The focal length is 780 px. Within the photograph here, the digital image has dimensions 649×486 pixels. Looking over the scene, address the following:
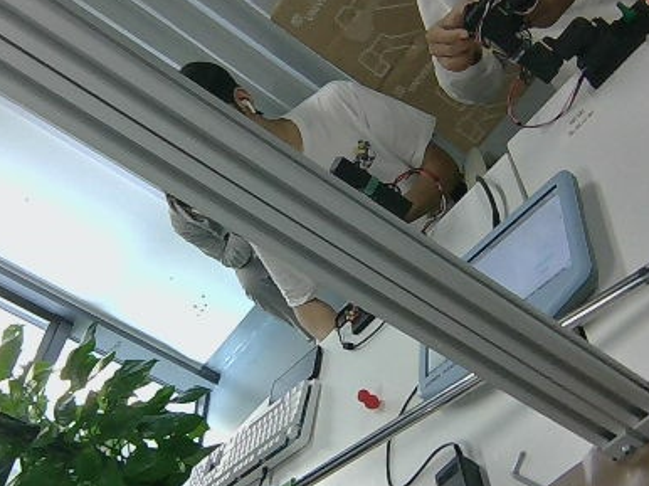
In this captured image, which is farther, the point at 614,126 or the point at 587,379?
the point at 614,126

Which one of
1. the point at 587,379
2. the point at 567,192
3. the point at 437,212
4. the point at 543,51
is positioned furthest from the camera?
the point at 437,212

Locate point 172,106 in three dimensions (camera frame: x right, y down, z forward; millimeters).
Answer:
(-88, -79, 454)

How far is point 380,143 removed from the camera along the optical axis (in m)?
1.529

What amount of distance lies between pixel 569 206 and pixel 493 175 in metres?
0.291

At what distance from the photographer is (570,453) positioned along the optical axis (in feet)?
2.538

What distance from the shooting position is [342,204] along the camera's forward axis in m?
0.495

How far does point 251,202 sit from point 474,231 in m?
0.734

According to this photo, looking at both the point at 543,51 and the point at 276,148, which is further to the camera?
the point at 543,51

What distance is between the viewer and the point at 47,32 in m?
0.428

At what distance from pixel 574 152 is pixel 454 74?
1.230ft

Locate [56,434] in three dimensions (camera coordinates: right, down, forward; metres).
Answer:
(-1.003, 0.717, 2.907)

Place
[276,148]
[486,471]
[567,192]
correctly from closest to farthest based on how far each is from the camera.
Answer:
1. [276,148]
2. [486,471]
3. [567,192]

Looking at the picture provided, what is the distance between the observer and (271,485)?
1301 mm

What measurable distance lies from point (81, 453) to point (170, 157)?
8.910 feet

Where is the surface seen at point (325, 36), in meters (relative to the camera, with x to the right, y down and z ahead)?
(0.003, -0.759, 2.888)

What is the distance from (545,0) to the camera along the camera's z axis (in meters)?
1.214

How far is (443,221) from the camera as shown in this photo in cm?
128.5

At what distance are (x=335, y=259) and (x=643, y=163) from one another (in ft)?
1.859

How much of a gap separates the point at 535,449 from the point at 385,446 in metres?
0.291

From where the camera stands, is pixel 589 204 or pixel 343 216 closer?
pixel 343 216

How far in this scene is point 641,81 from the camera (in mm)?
1023

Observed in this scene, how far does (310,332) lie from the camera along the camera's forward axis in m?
1.680
